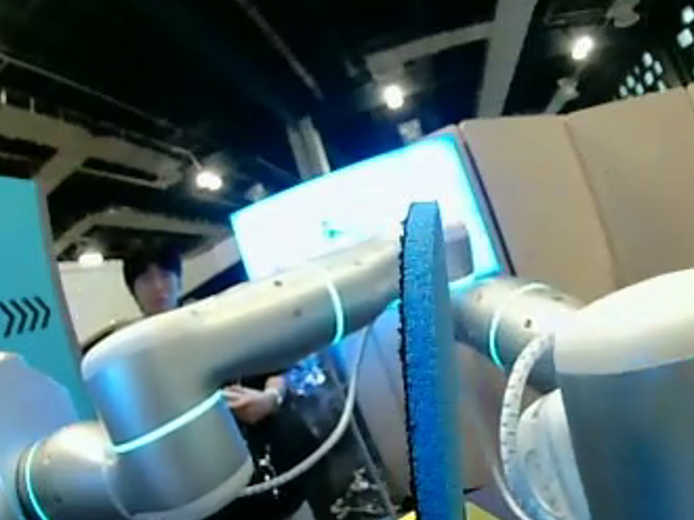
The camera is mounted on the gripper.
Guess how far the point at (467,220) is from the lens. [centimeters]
Close to 184.9 cm.
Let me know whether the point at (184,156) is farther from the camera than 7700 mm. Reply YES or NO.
NO
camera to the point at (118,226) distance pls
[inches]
Its depth is about 207.2 in.
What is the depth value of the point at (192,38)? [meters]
Estimated at 3.561 m.
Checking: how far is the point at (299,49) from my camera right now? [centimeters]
It's 420.7 cm away.
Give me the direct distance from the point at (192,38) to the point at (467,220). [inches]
The distance is about 127.5 in.
